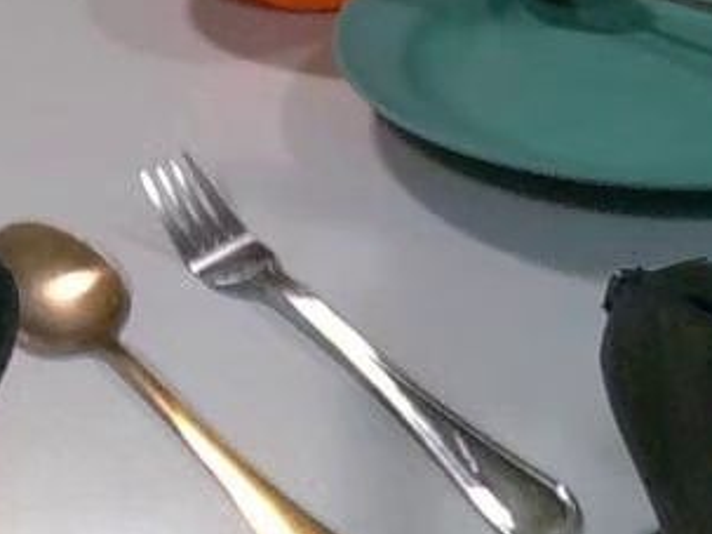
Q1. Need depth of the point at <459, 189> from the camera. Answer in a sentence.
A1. The point at <459, 189> appears at a camera distance of 33.7 centimeters.

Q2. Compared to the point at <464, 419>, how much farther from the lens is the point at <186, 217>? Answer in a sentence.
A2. The camera's distance to the point at <186, 217> is greater than its distance to the point at <464, 419> by 6.9 centimeters.

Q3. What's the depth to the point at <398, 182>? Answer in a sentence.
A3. The point at <398, 182> appears at a camera distance of 34.4 centimeters.

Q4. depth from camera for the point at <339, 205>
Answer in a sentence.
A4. From the viewpoint of this photo, the point at <339, 205> is 33.8 centimeters away.

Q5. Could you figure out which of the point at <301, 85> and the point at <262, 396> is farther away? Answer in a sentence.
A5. Comparing how far the point at <301, 85> and the point at <262, 396> are from the camera, the farther is the point at <301, 85>.

